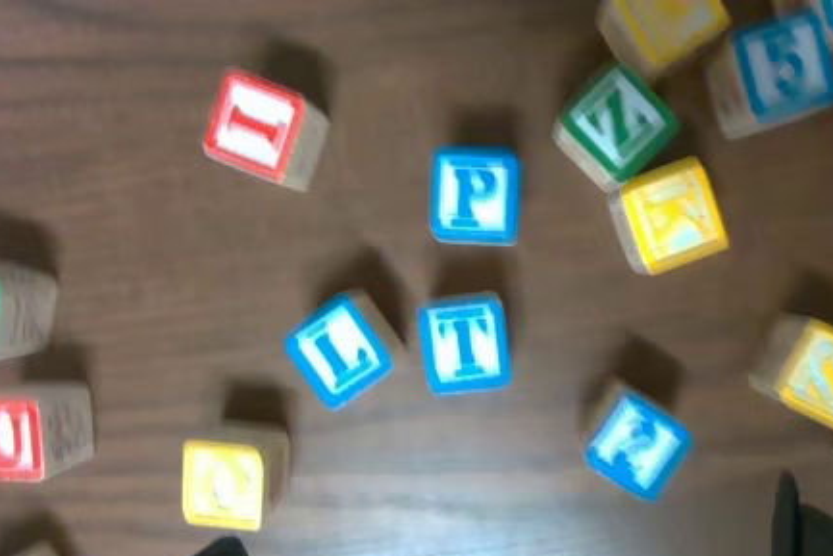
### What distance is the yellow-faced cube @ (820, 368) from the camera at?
22.4 centimeters

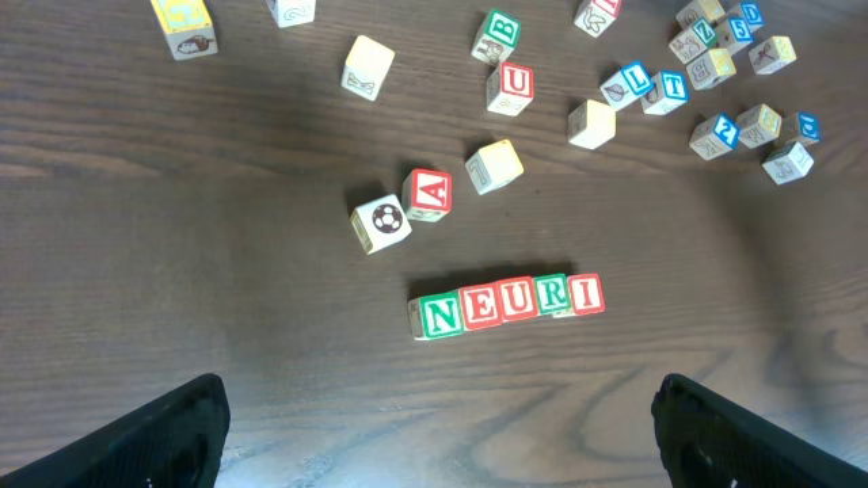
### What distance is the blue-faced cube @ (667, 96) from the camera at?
42.4 centimeters

